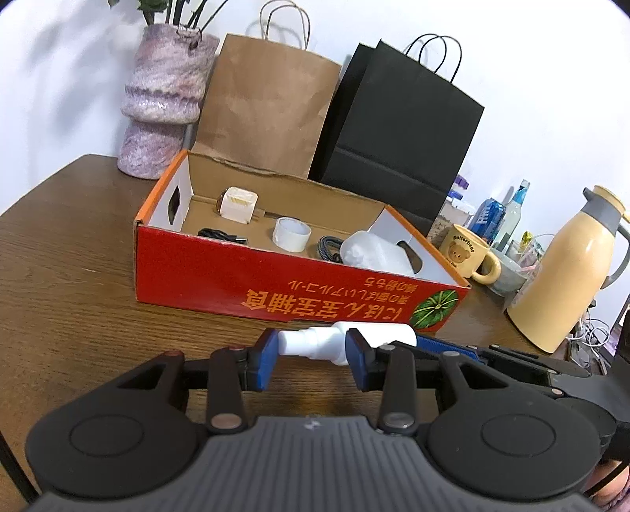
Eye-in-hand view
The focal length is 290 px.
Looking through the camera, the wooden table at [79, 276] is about 19.3 cm away.
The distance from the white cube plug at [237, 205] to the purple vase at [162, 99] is 19.5 cm.
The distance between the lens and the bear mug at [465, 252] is 52.0 cm.
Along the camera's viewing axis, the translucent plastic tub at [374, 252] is 29.9 cm out.
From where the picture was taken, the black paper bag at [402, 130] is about 44.2 cm away.
